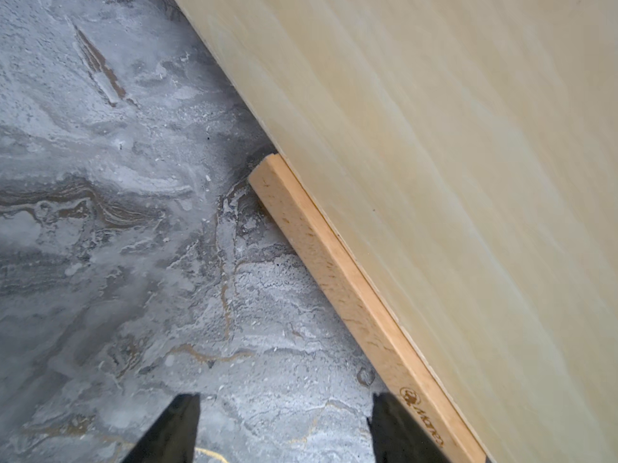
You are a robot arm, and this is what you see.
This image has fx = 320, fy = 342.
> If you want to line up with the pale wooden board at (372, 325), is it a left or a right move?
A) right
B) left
A) right
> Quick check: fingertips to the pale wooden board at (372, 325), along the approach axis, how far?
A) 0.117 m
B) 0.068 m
B) 0.068 m
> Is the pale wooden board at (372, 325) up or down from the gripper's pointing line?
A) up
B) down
B) down
